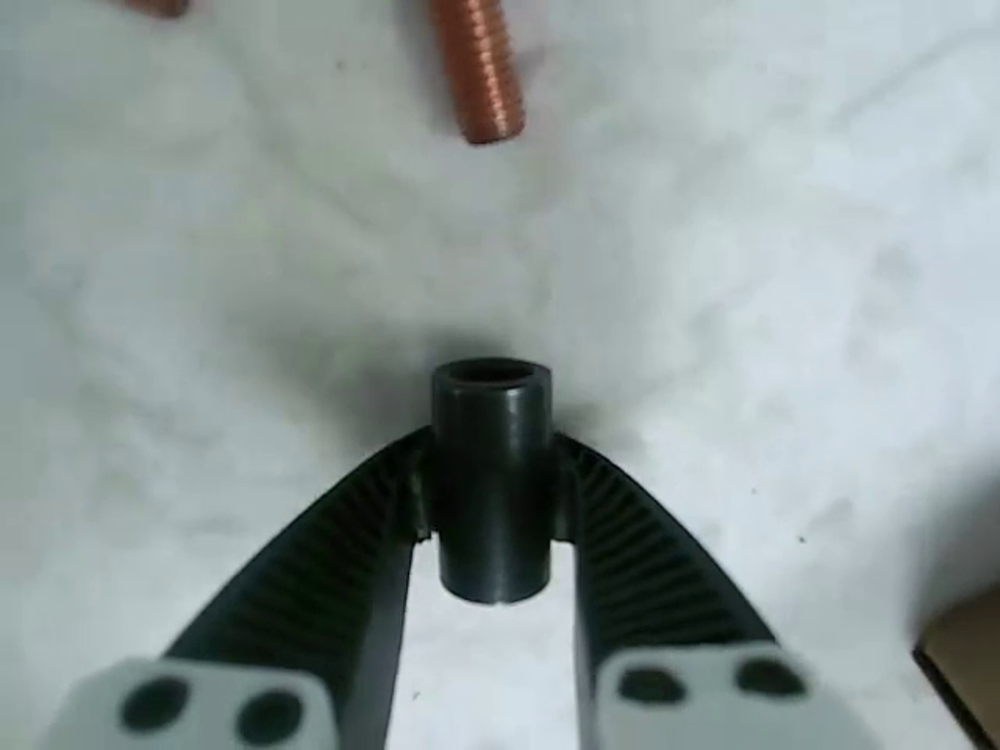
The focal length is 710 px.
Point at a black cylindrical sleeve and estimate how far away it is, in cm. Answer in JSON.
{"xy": [492, 471], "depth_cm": 10.3}
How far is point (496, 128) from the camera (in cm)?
8.8
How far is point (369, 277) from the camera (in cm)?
10.1
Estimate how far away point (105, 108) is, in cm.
9.4
